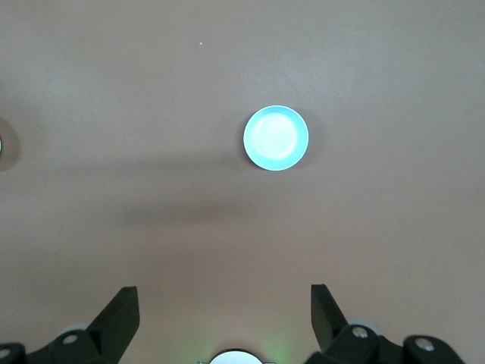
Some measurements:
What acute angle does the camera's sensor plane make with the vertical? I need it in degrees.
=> 76
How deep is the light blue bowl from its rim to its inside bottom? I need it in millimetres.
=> 18
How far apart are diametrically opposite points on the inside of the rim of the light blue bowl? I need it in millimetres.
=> 115
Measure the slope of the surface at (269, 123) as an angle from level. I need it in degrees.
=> 5
